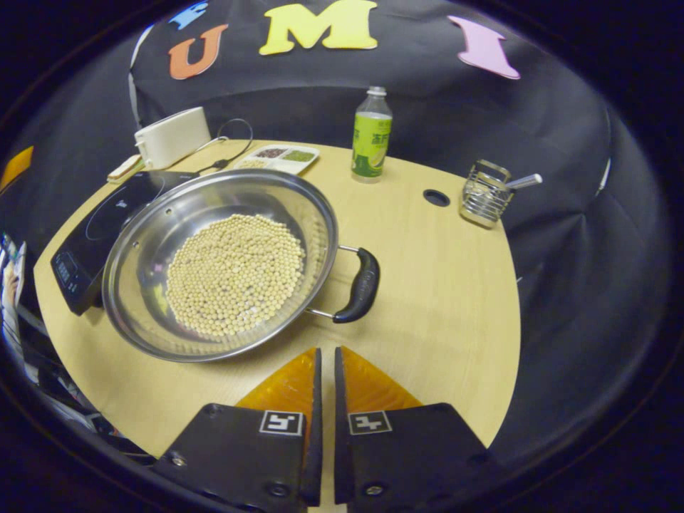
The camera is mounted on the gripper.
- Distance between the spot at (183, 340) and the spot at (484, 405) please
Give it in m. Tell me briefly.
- Estimated: 0.328 m.
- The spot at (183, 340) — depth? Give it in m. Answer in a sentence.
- It's 0.165 m away.
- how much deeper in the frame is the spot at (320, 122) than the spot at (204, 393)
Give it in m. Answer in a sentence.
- The spot at (320, 122) is 0.411 m farther back.
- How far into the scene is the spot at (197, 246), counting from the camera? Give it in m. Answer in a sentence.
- It's 0.261 m away.
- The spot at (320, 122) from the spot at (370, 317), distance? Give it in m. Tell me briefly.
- Close to 0.633 m.
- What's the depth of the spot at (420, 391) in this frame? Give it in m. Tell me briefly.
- Roughly 0.181 m.
